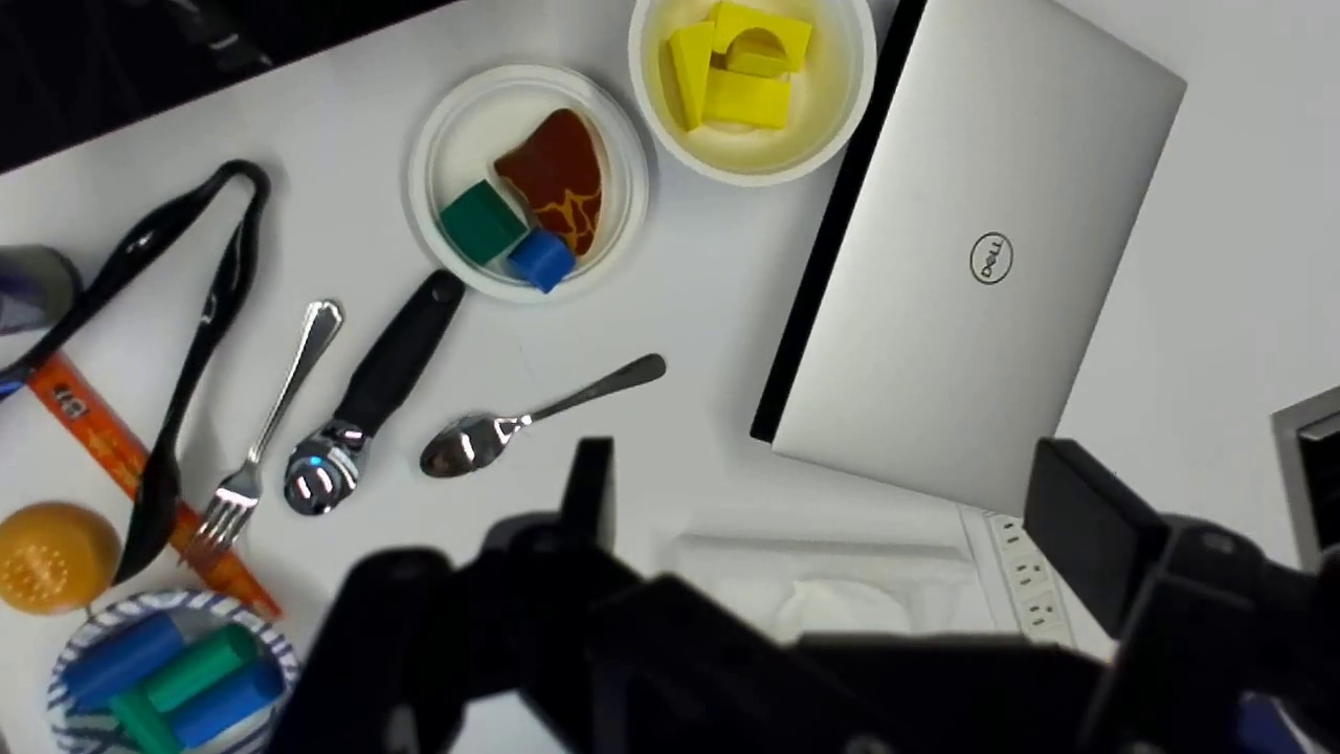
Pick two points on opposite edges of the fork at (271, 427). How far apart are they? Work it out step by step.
True span ≈ 19.1 cm
Endpoints: (203, 563), (335, 302)
Span in the image = √((335 − 203)² + (563 − 302)²) = 292 px
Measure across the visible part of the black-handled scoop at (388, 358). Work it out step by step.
True span ≈ 18.5 cm
Endpoints: (299, 513), (440, 270)
Span in the image = √((440 − 299)² + (513 − 270)²) = 281 px
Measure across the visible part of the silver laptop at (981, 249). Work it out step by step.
True span ≈ 21.2 cm
Endpoints: (833, 198), (1105, 293)
Span in the image = √((1105 − 833)² + (293 − 198)²) = 288 px
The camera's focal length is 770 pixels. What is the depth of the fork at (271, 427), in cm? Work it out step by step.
Distance = focal length × true span / span in the image = 770 × 19.1 / 292 = 50.4 cm
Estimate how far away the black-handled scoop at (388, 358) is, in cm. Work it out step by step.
Distance = focal length × true span / span in the image = 770 × 18.5 / 281 = 50.7 cm
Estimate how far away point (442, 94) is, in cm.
48.8
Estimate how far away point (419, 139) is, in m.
0.474
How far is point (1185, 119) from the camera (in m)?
0.582
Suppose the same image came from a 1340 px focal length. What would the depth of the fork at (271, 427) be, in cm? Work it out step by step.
Distance = focal length × true span / span in the image = 1340 × 19.1 / 292 = 87.7 cm
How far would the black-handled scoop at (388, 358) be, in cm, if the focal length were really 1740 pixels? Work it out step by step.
Distance = focal length × true span / span in the image = 1740 × 18.5 / 281 = 114.6 cm
